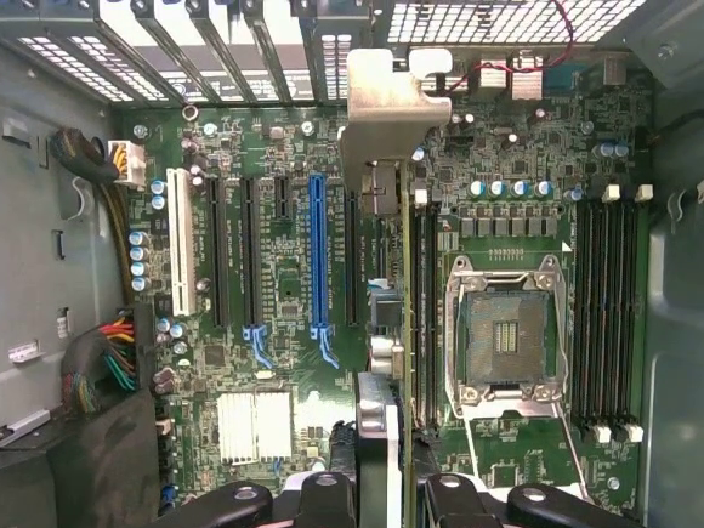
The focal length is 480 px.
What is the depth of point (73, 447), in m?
0.199
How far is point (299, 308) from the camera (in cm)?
29.7
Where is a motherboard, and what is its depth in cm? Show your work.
Pixel: (268, 272)
Opposite edges: (158, 325), (645, 290)
Span in the image = √((645 - 158)² + (325 - 290)²) = 488 px
Real span ≈ 30.4 cm
Distance from the camera = focal length · real span / span in the image = 480 · 30.4 / 488 = 29.9 cm
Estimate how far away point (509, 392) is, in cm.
29.9
